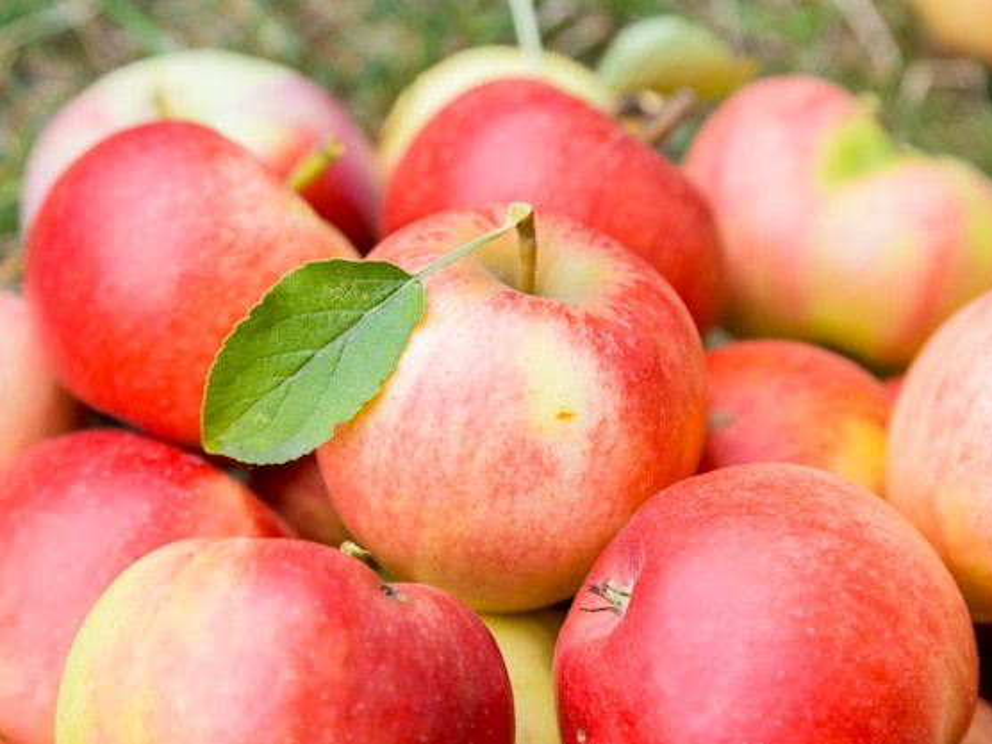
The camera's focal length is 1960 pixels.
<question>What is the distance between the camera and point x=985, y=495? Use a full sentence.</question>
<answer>The estimated depth of point x=985, y=495 from the camera is 375 millimetres.</answer>
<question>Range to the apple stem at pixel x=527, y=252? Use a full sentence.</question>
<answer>Relative to the camera, the apple stem at pixel x=527, y=252 sits at a depth of 379 millimetres.</answer>
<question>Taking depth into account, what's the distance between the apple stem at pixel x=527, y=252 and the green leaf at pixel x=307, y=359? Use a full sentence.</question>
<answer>The estimated distance from the green leaf at pixel x=307, y=359 to the apple stem at pixel x=527, y=252 is 48 millimetres.</answer>
